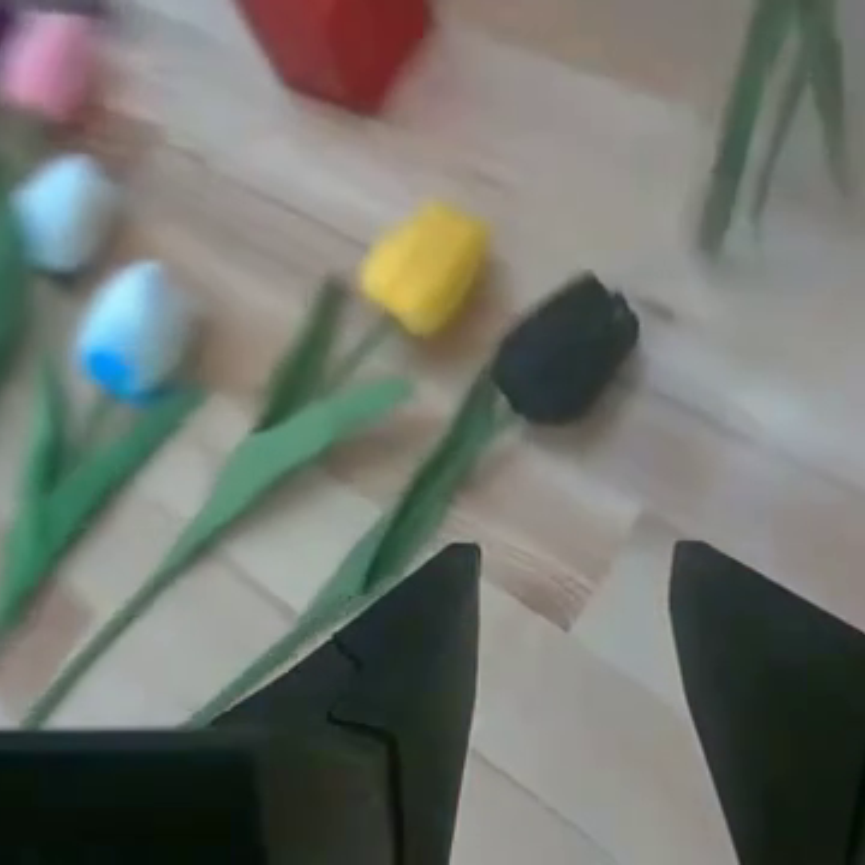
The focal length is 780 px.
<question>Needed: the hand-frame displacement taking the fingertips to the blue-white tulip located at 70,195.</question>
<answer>Left: 179 millimeters / up: 37 millimeters / forward: 219 millimeters</answer>
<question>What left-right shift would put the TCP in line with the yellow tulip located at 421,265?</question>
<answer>Left: 36 millimeters</answer>
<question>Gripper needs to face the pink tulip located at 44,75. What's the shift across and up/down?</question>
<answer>Left: 205 millimeters / up: 84 millimeters</answer>
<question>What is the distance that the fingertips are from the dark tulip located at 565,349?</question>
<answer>~123 millimeters</answer>
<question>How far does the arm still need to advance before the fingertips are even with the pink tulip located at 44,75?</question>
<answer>~264 millimeters</answer>
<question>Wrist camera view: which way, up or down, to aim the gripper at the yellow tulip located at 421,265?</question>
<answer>Up</answer>
